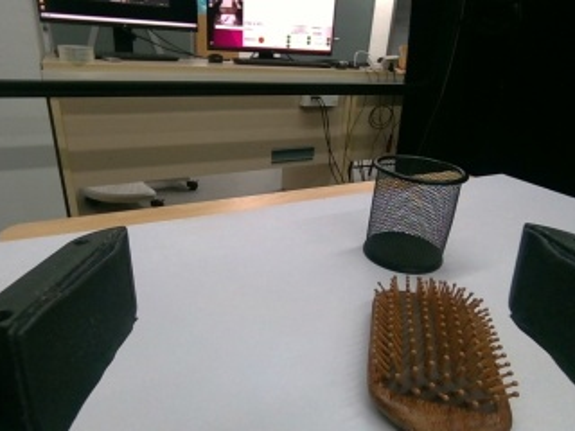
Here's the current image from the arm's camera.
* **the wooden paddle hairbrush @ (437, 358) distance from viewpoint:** 246 millimetres
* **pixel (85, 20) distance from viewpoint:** 1487 millimetres
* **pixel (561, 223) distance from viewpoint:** 532 millimetres
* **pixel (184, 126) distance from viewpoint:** 1468 millimetres
